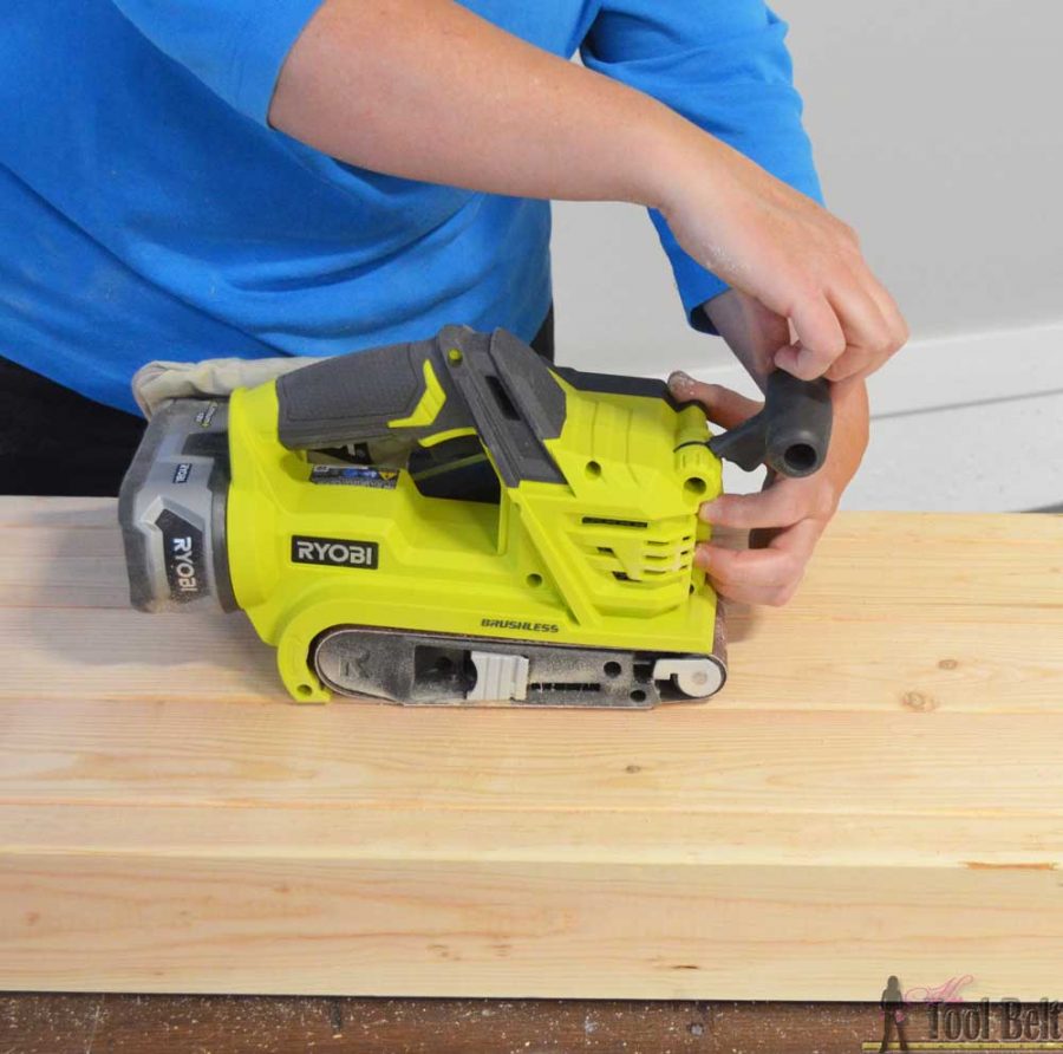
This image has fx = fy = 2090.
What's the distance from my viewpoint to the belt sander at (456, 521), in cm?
roughly 107.0 cm
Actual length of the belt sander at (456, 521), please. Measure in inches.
roughly 13.6 in
